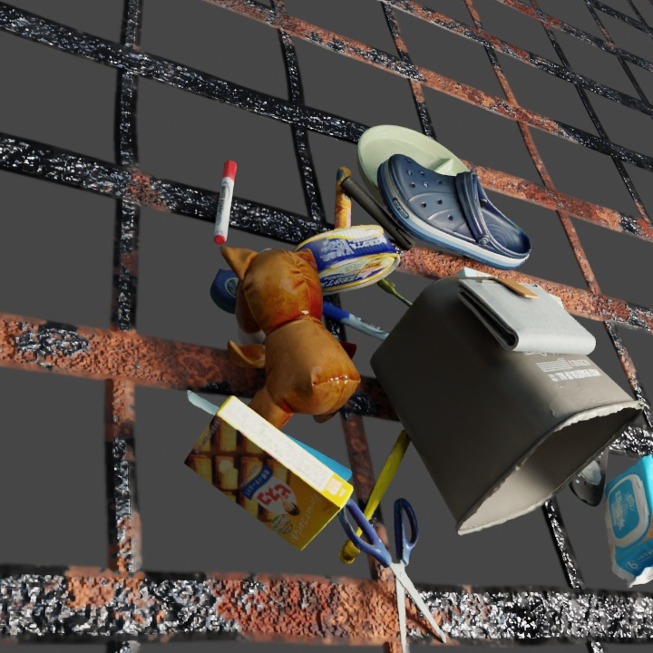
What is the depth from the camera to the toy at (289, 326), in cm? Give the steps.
Edges: (249, 249), (318, 421)
Real span across the line of sight ≈ 19.3 cm
Span in pixels = √((318 - 249)² + (421 - 249)²) = 185 px
Focal length ≈ 830 px
Distance = focal length × real span / span in pixels = 830 × 19.3 / 185 = 86.6 cm
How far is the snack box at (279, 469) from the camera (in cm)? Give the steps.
Edges: (188, 391), (351, 496)
Real span across the line of sight ≈ 17.7 cm
Span in pixels = √((351 - 188)² + (496 - 391)²) = 194 px
Distance = focal length × real span / span in pixels = 830 × 17.7 / 194 = 75.7 cm
